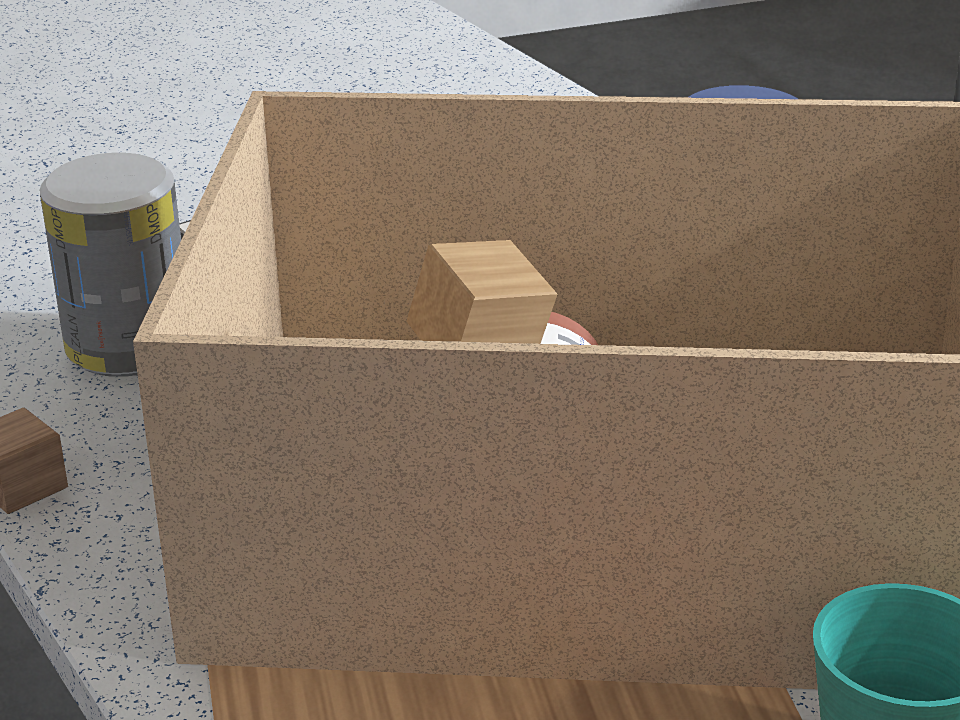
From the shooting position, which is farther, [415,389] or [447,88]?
[447,88]

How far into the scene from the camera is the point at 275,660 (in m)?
0.820

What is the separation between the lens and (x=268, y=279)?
0.982 m

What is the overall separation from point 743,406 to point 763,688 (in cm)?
14.8

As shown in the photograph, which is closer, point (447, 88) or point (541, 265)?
point (541, 265)

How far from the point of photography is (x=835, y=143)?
37.05 inches

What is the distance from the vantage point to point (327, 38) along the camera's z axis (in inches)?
58.68

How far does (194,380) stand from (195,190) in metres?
0.526

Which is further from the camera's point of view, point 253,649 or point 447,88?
point 447,88

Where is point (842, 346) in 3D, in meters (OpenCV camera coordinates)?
(0.200, -0.007, 1.003)

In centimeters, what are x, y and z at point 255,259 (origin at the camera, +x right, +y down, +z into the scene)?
(-11.7, -5.2, 94.6)

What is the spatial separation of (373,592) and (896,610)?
0.732 feet

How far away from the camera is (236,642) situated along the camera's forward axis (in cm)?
81.6

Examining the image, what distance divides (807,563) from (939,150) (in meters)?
0.277

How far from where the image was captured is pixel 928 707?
26.86 inches

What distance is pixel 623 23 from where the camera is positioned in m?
3.322

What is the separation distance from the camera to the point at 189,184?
4.127 ft

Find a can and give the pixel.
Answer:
(108, 252)
